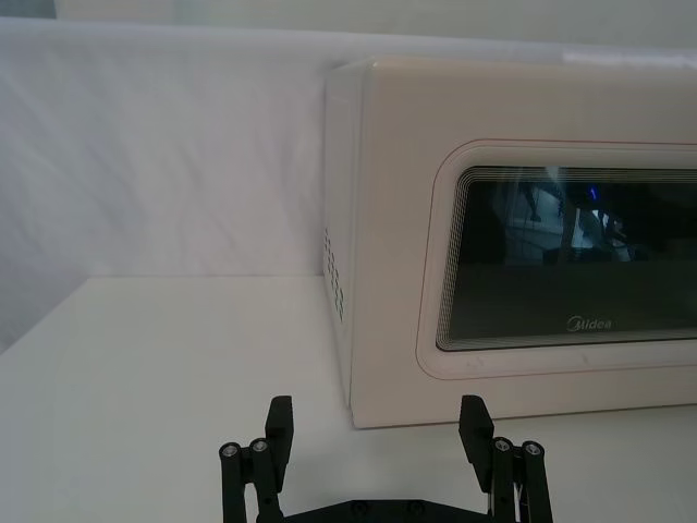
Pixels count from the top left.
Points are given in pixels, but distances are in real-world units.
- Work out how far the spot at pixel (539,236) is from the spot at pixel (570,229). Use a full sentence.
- Going straight from the spot at pixel (539,236) to the spot at pixel (570,229) covers 2.1cm.
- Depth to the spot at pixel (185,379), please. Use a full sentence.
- The spot at pixel (185,379) appears at a camera distance of 37.0cm.
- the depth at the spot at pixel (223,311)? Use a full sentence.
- The camera is separated from the spot at pixel (223,311) by 47.6cm.
